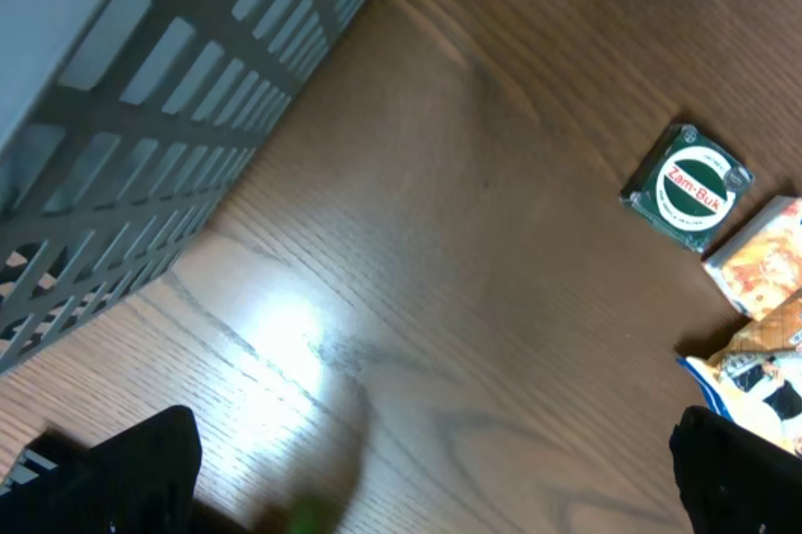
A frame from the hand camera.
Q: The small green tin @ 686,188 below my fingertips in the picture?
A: No.
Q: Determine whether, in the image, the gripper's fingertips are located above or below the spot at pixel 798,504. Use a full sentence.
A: The gripper's fingertips appear above the spot at pixel 798,504 in the image.
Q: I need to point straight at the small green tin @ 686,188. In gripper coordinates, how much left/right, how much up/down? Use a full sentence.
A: Aligning the claw with the small green tin @ 686,188 in gripper coordinates takes 16.9 centimeters to the right and 2.6 centimeters down.
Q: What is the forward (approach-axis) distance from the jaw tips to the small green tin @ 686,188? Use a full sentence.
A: The forward distance from the fingertips along the tool axis to the small green tin @ 686,188 is 24.3 centimeters.
